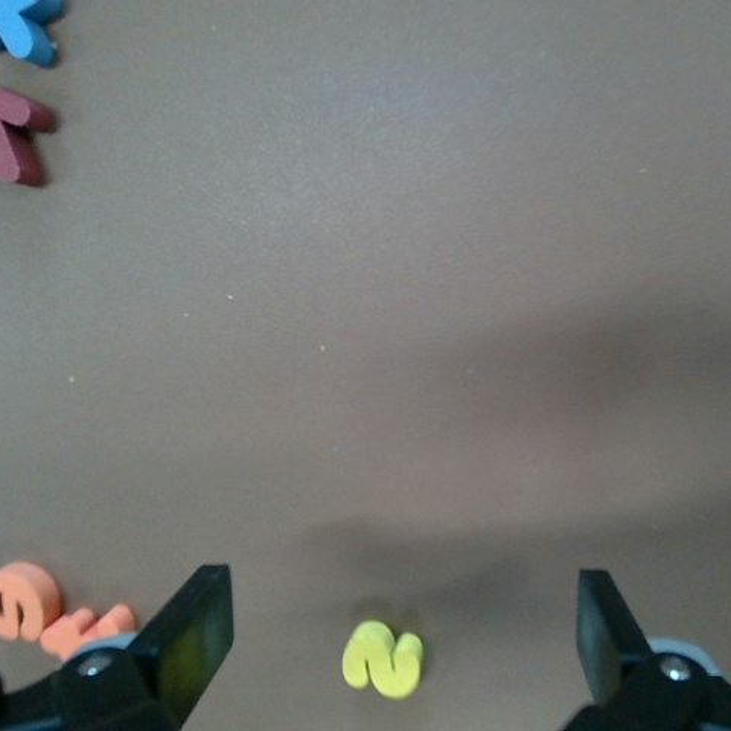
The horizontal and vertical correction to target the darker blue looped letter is 0.109 metres left and 0.151 metres up.
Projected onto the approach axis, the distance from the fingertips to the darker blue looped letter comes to 0.015 metres.
